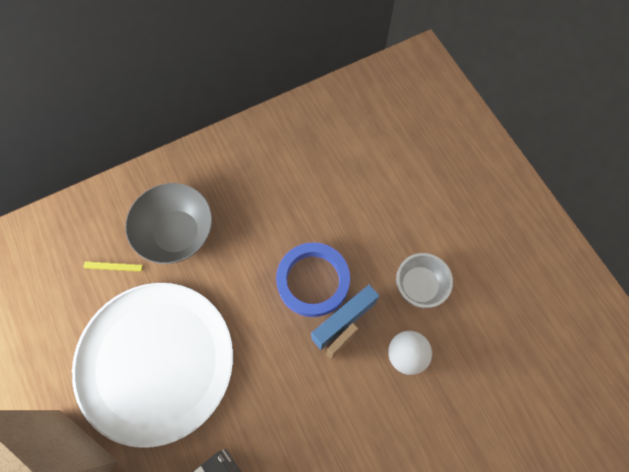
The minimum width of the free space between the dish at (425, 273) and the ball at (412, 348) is 3.5 centimeters.
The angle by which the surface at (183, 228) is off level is 0 degrees.
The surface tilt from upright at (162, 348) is 90 degrees.
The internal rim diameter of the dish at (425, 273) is 7.0 centimeters.
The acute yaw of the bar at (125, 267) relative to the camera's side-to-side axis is 3 degrees.
